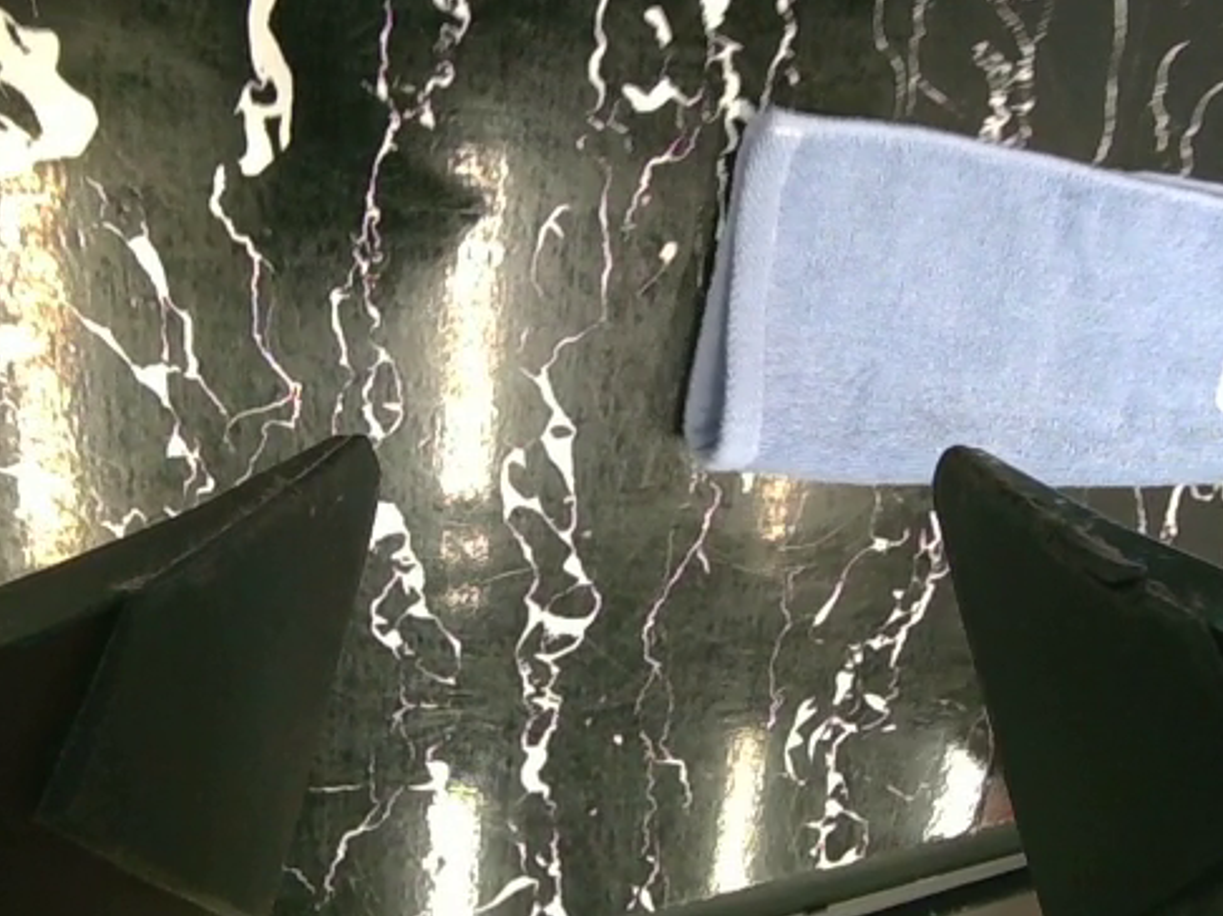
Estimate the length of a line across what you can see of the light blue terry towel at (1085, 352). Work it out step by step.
Actual size ≈ 12.3 cm
Edges: (1072, 484), (1103, 173)
Size in the image = √((1103 − 1072)² + (484 − 173)²) = 313 px
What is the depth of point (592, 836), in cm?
35.7
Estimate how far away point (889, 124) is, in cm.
32.8
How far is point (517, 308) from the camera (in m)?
0.295
